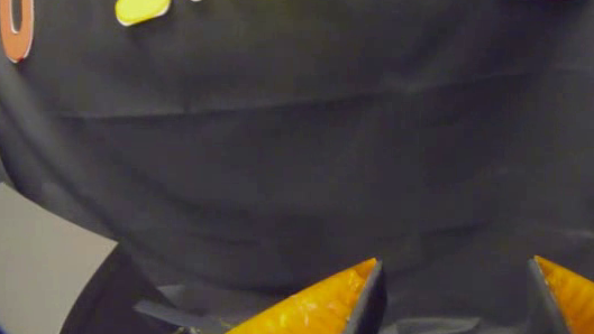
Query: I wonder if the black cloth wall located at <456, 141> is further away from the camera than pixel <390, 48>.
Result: yes
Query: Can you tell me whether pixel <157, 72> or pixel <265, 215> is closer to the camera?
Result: pixel <157, 72>
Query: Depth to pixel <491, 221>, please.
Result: 59.0 centimeters
